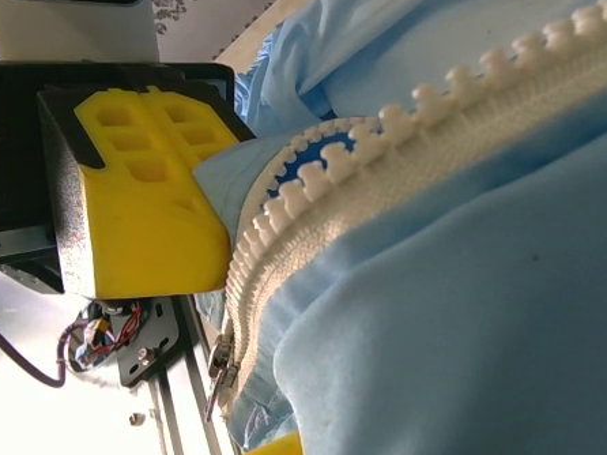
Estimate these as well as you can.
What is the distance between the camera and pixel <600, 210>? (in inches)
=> 2.3 inches.
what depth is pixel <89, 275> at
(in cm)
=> 13.5 centimetres.
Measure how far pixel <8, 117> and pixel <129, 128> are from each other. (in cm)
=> 4.3 centimetres.
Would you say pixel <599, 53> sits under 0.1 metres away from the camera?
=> Yes.
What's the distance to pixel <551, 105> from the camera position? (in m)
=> 0.063 metres.
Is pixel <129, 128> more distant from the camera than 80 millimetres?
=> Yes.
